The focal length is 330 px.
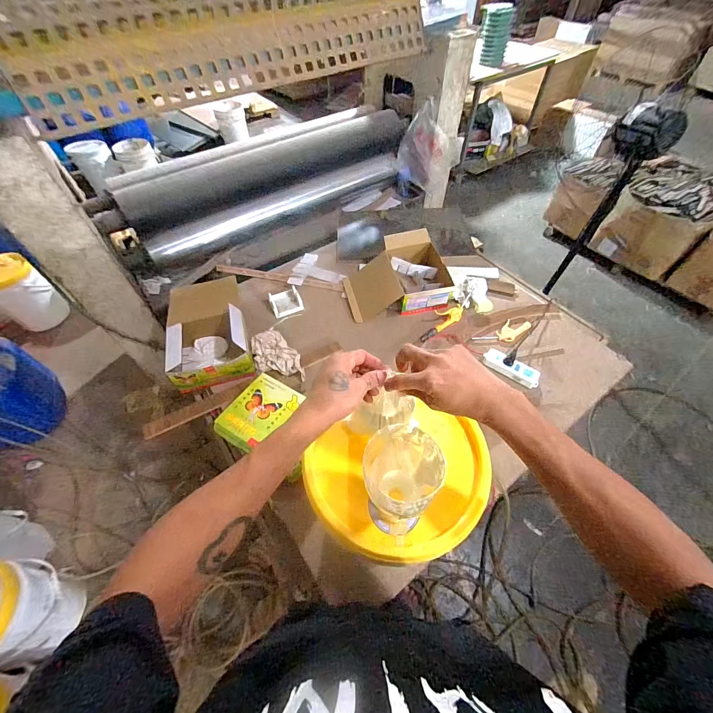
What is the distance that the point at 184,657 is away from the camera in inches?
45.58

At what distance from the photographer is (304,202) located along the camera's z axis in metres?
1.692

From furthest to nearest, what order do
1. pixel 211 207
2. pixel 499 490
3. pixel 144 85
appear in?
pixel 211 207 > pixel 144 85 > pixel 499 490

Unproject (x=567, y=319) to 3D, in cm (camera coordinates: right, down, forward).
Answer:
(80.9, -14.4, 125.0)

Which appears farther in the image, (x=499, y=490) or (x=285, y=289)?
(x=285, y=289)

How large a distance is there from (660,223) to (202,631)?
10.337 ft

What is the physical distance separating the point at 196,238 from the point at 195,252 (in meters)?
0.061

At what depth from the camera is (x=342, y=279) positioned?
4.370ft

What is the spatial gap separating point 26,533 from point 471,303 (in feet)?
6.295

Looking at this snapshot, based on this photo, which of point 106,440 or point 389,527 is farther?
point 106,440

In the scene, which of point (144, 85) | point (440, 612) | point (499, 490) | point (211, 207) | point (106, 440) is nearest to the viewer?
point (499, 490)

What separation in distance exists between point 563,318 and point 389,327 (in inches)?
26.53

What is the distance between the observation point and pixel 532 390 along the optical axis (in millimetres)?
1055

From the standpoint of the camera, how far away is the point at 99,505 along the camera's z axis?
149.5 centimetres

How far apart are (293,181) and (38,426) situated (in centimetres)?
175.8

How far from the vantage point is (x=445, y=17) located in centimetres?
138.7

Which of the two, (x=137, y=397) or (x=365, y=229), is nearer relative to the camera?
(x=365, y=229)

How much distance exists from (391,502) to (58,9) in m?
1.470

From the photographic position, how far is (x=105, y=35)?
0.945 meters

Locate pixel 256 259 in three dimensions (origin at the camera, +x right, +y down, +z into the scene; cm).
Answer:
(-50.6, -48.7, 164.5)

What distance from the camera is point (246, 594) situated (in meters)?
1.283

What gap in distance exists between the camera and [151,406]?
5.820ft

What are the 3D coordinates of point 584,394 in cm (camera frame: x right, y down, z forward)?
(71.9, 12.1, 102.9)
